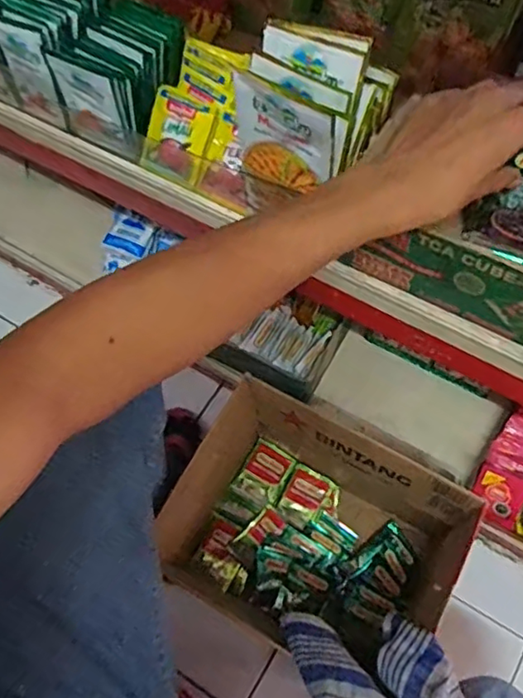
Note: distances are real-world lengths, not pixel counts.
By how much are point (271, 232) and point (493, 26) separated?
14.44 inches

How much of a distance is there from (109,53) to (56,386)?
0.368 m

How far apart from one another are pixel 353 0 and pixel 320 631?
647 mm

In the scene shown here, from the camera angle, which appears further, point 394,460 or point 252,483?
point 252,483

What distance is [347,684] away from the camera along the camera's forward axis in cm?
54.2

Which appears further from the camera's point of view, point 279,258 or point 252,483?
point 252,483

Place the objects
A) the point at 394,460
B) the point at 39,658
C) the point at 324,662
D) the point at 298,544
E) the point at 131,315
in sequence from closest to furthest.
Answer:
the point at 131,315
the point at 39,658
the point at 324,662
the point at 394,460
the point at 298,544

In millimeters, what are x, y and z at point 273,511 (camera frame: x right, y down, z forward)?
(18, 247, 893)

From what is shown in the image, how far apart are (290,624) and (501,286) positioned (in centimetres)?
39.9

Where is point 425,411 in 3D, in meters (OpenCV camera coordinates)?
(0.256, 0.098, 0.913)

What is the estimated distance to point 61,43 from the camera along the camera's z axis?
57.0 centimetres

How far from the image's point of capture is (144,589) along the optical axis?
1.682 ft

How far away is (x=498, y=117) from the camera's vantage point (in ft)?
1.283

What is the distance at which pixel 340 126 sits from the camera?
411 millimetres

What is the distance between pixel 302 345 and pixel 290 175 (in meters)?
0.433

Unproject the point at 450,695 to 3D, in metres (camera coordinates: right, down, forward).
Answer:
(0.181, 0.332, 0.550)

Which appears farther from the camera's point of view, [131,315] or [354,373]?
[354,373]

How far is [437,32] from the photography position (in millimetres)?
584

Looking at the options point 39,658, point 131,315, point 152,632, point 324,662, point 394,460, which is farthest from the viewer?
point 394,460

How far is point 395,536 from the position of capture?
2.845 feet

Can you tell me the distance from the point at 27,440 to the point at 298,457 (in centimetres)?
65.8

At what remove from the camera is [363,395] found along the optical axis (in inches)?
37.14

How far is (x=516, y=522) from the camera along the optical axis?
2.614 feet
